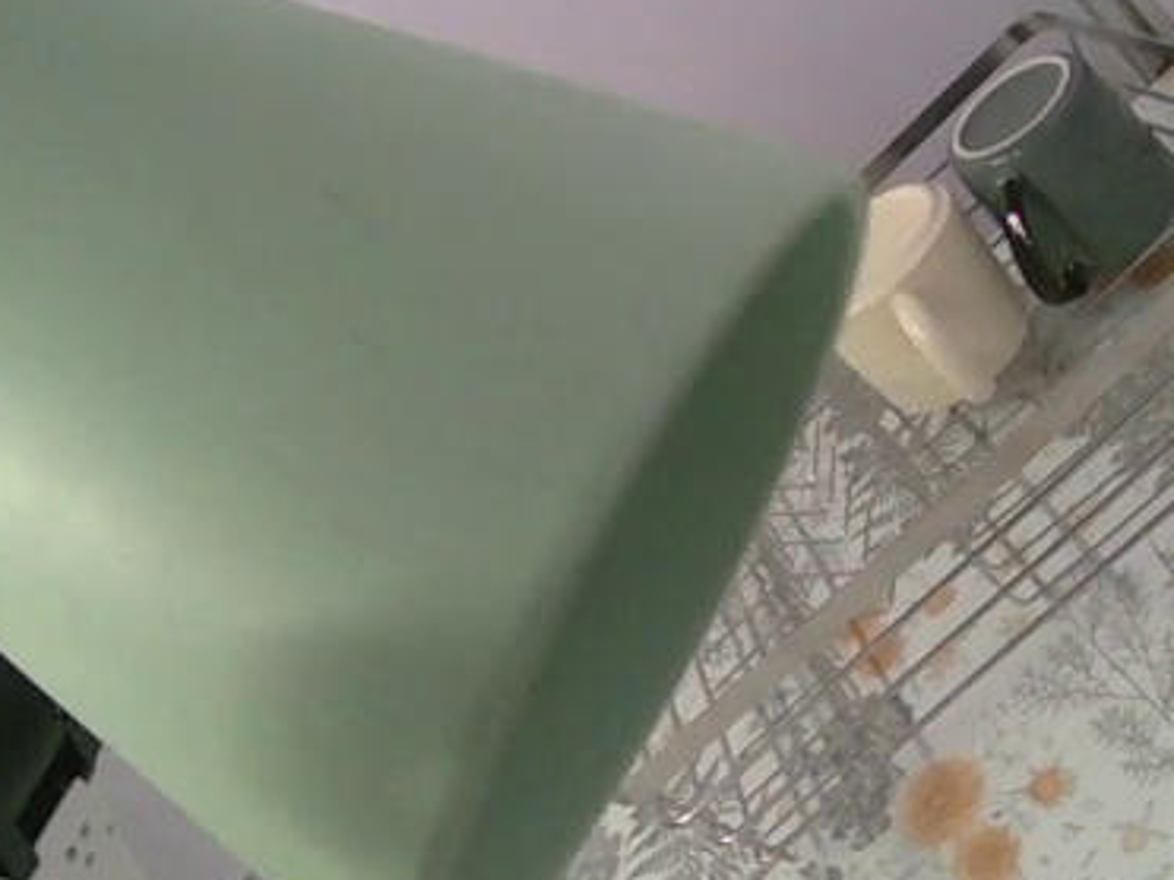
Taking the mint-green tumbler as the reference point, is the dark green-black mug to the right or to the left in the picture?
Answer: right
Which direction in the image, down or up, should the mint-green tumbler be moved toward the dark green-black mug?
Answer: up
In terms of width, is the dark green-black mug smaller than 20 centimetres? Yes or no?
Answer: yes
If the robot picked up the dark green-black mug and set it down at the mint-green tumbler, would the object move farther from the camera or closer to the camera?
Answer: closer
